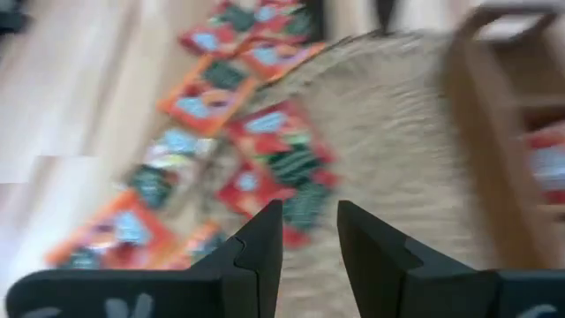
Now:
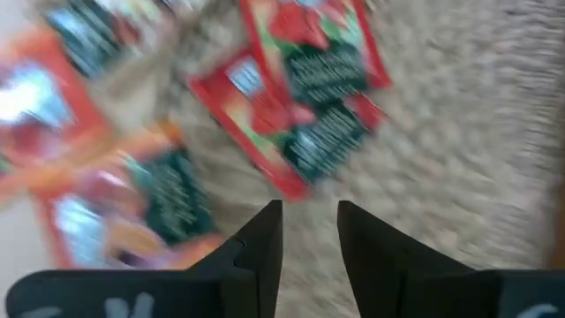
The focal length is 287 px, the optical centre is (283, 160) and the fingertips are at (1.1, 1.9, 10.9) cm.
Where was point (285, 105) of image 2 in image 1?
[275, 190]
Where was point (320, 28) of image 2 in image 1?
[284, 140]
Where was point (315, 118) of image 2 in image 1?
[295, 192]
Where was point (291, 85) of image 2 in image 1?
[275, 177]
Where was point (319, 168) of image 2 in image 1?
[306, 221]
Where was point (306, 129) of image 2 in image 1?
[291, 200]
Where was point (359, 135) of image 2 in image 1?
[325, 194]
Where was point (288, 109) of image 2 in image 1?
[277, 191]
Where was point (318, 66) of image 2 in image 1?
[289, 161]
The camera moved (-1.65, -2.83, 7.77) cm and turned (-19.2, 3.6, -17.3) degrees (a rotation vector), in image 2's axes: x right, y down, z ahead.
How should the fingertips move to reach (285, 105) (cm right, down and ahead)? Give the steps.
Match in image 1: (275, 190)
Lens distortion: small
Without the rotation = (275, 190) rotated by (19.2, -3.6, 17.3) degrees = (263, 87)
Disparity in x = 263 - 285 = -22 px
Pixels from centre = 263 - 283 = -20 px
Depth = (focal length * move right - pixels from centre * move ahead) / disparity = (287 * (-1.65) - (-20) * 7.77) / (-22) = (-473.55 - (-155.4)) / (-22) = -318.15 / (-22) = 14.5 cm
Right of the camera = (x - centre x) * depth / focal length = (285 - 283) * 14.5 / 287 = 0.1 cm
Down from the camera = (y - centre y) * depth / focal length = (105 - 160) * 14.5 / 287 = -2.8 cm
From the fingertips = (right, down, depth) - fingertips = (0.1, -2.8, 14.5) - (1.1, 1.9, 10.9) = (-1.0, -4.7, 3.6) cm
If I closed now, would that point be between the fingertips? no
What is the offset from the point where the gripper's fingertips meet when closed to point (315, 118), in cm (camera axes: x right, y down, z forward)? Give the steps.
Match in image 1: (295, 192)
Lens distortion: small
Without the rotation = (295, 192) rotated by (19.2, -3.6, 17.3) degrees = (282, 95)
Disparity in x = 282 - 315 = -33 px
Pixels from centre = 282 - 283 = -1 px
Depth = (focal length * move right - pixels from centre * move ahead) / disparity = (287 * (-1.65) - (-1) * 7.77) / (-33) = (-473.55 - (-7.77)) / (-33) = -465.78 / (-33) = 14.1 cm
Right of the camera = (x - centre x) * depth / focal length = (315 - 283) * 14.1 / 287 = 1.6 cm
Down from the camera = (y - centre y) * depth / focal length = (118 - 160) * 14.1 / 287 = -2.1 cm
From the fingertips = (right, down, depth) - fingertips = (1.6, -2.1, 14.1) - (1.1, 1.9, 10.9) = (0.5, -4.0, 3.2) cm
If I closed now, would that point be between the fingertips? no
